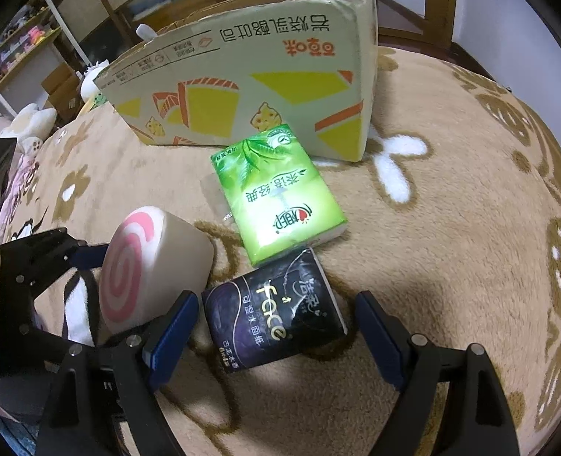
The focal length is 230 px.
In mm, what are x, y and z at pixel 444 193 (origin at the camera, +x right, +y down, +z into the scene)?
(110, -24, 122)

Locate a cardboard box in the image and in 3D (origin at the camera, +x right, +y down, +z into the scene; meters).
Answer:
(248, 80), at (-0.018, -0.085, 0.111)

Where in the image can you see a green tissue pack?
(277, 194)

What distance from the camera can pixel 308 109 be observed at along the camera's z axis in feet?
0.39

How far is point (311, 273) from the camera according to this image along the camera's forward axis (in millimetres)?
100

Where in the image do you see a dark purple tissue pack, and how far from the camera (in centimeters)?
(274, 312), 9.8 centimeters

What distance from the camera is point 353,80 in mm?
91

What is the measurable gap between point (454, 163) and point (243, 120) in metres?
0.16

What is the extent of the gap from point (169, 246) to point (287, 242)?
0.06 metres

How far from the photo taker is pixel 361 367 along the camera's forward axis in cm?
9.7

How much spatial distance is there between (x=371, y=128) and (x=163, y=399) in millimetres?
258

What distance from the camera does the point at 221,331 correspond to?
3.97 inches

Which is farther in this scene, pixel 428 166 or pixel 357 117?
pixel 428 166

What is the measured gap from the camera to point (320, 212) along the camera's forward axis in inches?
4.26

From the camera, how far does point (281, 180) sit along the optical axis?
11.5 centimetres

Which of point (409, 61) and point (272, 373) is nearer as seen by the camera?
point (272, 373)

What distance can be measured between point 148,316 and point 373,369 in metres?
0.12

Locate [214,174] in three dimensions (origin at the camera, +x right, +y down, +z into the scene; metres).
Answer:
(-0.053, -0.043, 0.175)

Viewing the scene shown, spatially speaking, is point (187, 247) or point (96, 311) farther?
point (96, 311)

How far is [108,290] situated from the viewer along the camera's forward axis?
0.327ft
